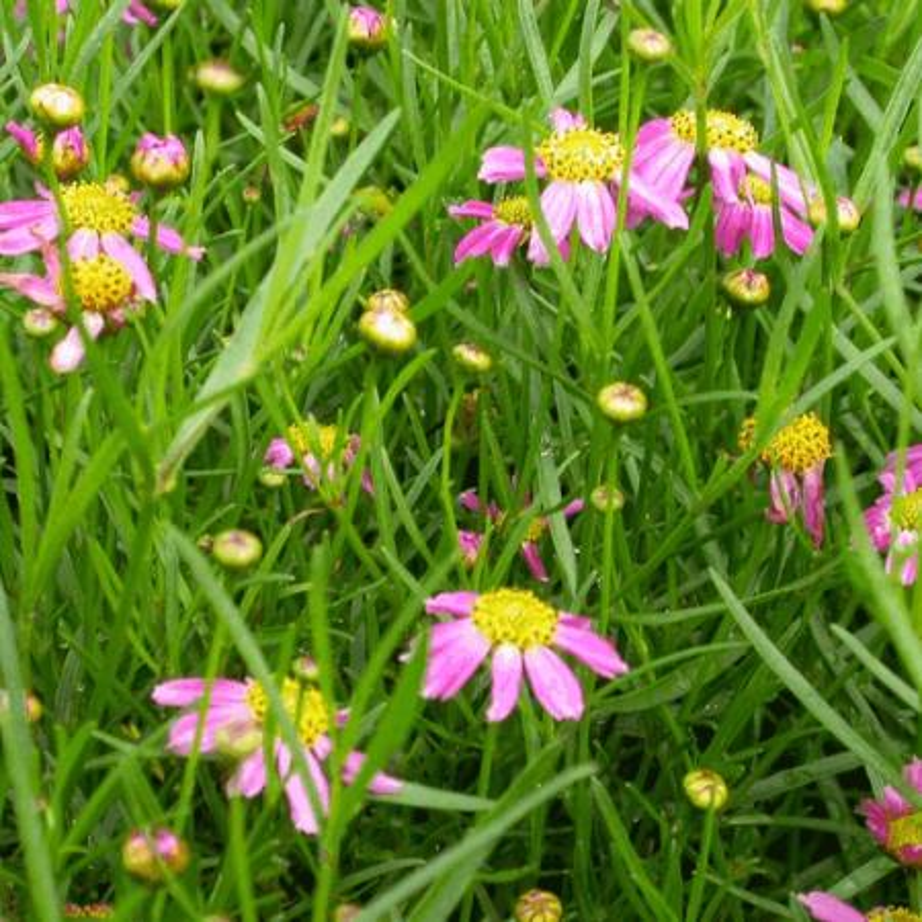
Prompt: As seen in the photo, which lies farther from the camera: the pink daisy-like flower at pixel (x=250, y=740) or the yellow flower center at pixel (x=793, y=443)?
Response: The yellow flower center.

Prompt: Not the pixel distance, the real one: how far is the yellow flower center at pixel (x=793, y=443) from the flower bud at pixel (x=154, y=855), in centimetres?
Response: 10.6 cm.

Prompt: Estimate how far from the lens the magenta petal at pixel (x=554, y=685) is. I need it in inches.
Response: 10.8 in.

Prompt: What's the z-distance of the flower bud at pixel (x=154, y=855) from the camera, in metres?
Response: 0.239 m.

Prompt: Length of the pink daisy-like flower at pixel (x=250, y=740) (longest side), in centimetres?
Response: 2.5 cm.

